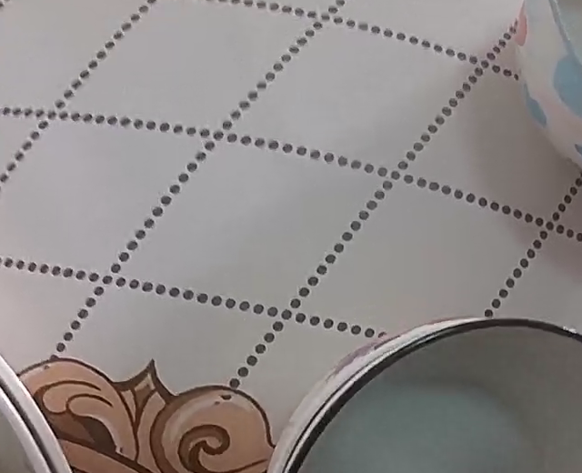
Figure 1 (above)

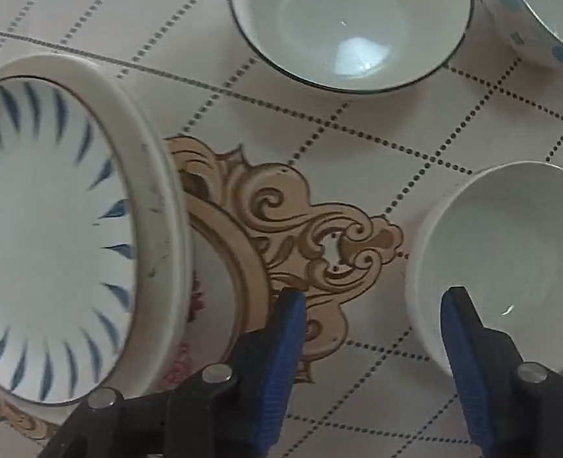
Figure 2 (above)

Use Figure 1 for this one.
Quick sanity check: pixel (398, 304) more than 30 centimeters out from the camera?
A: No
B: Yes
A: No
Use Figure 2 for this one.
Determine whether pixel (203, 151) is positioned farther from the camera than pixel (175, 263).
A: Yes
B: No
A: Yes
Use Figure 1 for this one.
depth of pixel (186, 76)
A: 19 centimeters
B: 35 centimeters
A: 19 centimeters
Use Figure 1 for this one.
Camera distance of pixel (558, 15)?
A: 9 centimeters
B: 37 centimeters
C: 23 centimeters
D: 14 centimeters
D: 14 centimeters
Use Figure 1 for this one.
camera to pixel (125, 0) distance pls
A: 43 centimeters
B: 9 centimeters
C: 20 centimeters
C: 20 centimeters
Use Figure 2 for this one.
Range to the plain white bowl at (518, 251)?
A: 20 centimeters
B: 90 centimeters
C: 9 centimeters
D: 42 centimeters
A: 20 centimeters
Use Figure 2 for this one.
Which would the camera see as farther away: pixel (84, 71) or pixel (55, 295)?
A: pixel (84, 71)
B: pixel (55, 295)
B: pixel (55, 295)
